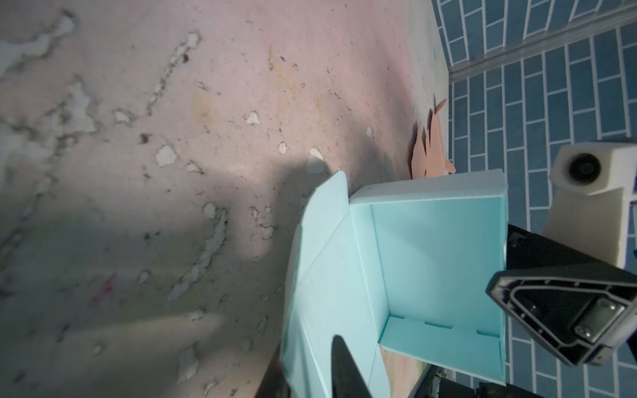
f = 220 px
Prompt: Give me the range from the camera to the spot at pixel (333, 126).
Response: Maybe 0.178 metres.

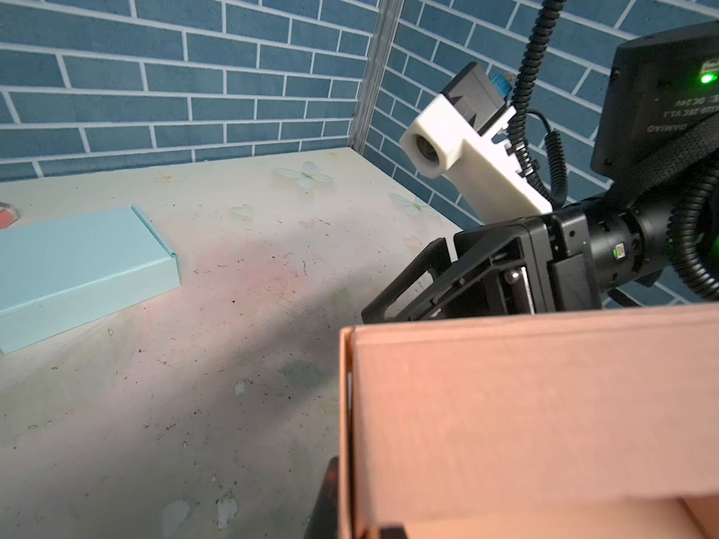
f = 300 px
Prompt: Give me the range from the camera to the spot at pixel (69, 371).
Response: Maybe 0.253 metres.

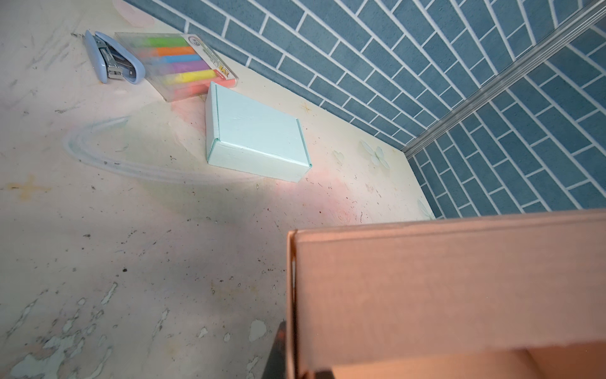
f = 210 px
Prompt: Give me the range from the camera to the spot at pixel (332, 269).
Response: Maybe 0.070 metres.

